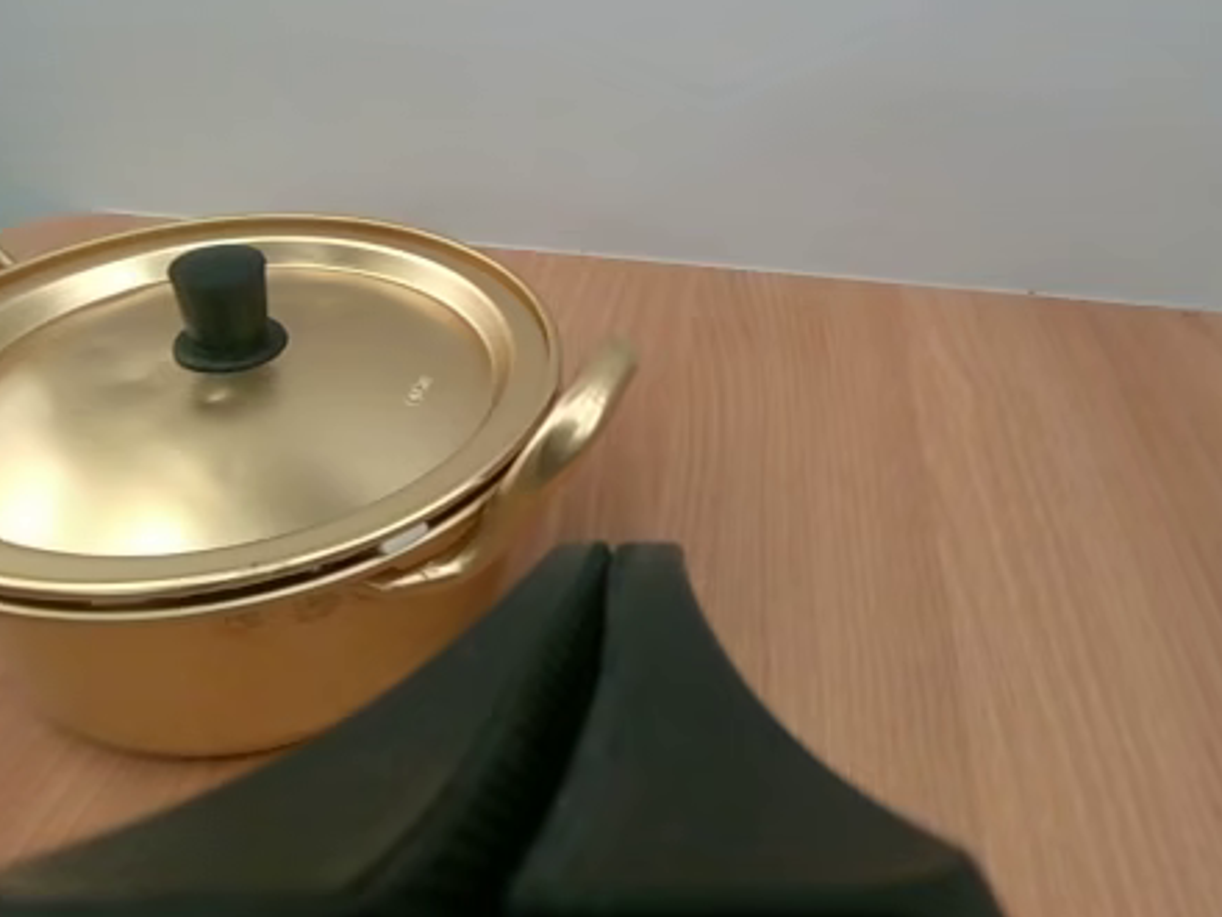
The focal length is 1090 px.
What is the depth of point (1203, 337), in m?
0.48
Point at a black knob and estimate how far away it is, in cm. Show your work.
Position in the image: (226, 312)
Opposite edges: (223, 244), (232, 372)
Apparent span = √((232 - 223)² + (372 - 244)²) = 128 px
Physical span ≈ 3.2 cm
Depth = focal length · physical span / apparent span = 1090 · 3.2 / 128 = 27.2 cm
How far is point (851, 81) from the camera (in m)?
0.46
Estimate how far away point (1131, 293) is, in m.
0.50
